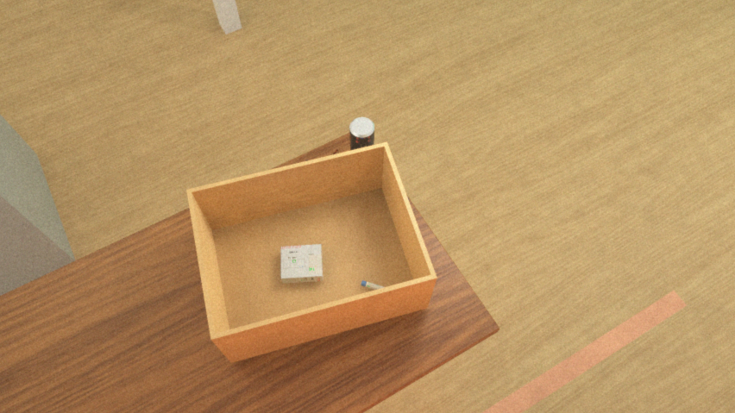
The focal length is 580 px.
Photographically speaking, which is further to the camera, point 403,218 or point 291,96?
point 291,96

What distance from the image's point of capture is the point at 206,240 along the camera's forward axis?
1128 millimetres

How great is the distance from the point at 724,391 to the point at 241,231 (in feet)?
5.790

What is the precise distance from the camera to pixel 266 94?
257.1 centimetres

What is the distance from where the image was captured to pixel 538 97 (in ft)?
8.440

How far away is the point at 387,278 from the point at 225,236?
35.9 centimetres

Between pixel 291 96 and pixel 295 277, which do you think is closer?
pixel 295 277

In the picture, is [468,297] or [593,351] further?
[468,297]

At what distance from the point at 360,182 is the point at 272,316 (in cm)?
33.6

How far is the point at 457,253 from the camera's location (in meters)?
2.217

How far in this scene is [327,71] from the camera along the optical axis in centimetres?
263.6

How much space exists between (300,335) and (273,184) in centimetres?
30.2

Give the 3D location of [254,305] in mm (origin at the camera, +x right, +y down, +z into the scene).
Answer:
(-229, 200, 1162)

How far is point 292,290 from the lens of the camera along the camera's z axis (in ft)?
3.864

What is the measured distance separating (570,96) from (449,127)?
57.8cm

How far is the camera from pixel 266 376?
3.607 ft

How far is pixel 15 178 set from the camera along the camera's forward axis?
195.7cm

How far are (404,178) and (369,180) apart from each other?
1135 millimetres

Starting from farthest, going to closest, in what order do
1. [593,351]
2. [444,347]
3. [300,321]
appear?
[444,347]
[300,321]
[593,351]

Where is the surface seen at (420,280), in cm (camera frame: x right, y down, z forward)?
(9.3, 13.0, 101.3)

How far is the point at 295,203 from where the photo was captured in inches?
48.86

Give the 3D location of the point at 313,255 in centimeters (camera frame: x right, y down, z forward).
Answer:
(-11.1, 10.1, 118.3)

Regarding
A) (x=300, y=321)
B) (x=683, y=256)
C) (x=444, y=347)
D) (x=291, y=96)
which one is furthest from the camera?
(x=291, y=96)
